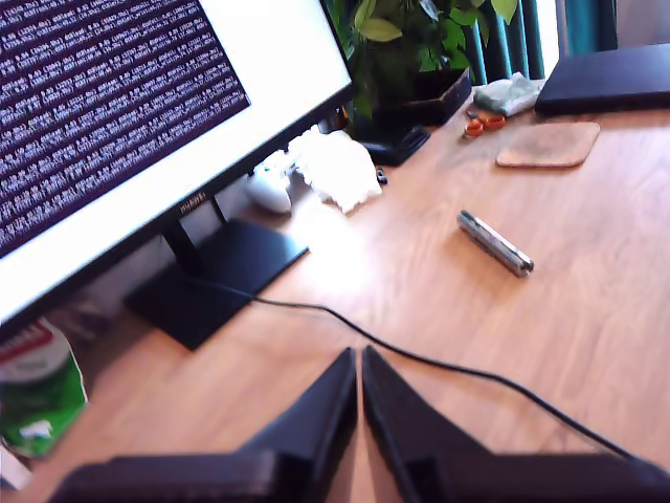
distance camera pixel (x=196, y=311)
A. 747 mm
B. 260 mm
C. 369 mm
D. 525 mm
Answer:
D
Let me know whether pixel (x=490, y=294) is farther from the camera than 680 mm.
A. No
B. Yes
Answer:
A
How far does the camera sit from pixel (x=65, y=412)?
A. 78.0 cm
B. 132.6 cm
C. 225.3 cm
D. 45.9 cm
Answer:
D
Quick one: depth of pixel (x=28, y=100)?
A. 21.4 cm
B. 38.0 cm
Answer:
B
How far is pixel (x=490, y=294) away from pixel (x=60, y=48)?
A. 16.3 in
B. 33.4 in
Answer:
A
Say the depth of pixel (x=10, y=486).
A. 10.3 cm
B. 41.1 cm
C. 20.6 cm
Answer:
B
